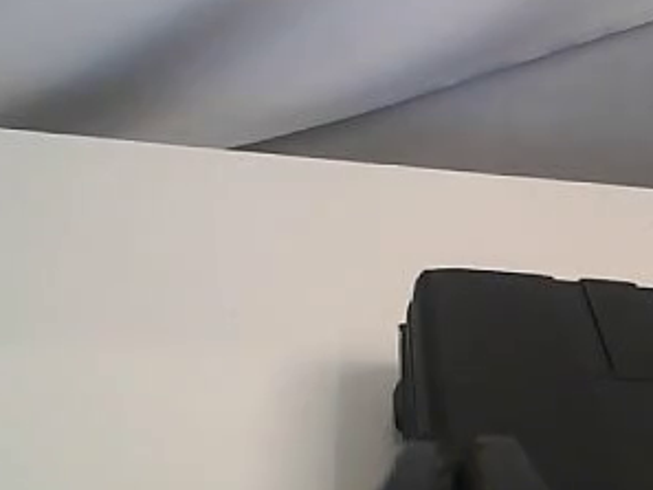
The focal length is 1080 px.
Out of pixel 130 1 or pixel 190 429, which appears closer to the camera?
pixel 190 429

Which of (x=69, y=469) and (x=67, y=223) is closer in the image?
(x=69, y=469)

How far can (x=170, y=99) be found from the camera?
3.084 ft

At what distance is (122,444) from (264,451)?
0.181 feet

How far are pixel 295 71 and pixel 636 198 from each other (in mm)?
352

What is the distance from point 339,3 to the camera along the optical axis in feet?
2.960

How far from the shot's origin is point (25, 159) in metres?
0.662

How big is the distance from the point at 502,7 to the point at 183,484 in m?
0.608

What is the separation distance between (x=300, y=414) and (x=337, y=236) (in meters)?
0.166

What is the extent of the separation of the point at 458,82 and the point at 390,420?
534mm

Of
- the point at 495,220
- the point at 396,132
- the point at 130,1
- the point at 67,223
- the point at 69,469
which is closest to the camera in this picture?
the point at 69,469

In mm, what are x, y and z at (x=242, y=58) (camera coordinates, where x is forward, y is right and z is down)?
(923, -68, -156)

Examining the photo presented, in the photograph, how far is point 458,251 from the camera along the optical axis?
60.3 cm

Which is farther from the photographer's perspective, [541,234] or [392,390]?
[541,234]

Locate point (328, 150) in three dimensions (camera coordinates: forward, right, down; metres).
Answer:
(0.974, 0.002, -0.084)

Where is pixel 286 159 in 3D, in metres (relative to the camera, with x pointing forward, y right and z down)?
(0.696, -0.025, -0.054)

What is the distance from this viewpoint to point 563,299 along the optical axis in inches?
16.58

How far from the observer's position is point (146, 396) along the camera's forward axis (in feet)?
1.527

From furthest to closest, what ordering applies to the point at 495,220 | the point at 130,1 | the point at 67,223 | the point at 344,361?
the point at 130,1, the point at 495,220, the point at 67,223, the point at 344,361

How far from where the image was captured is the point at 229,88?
936 millimetres

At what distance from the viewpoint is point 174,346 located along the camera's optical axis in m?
0.500

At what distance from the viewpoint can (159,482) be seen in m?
0.419

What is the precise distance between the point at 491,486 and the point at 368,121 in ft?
2.856
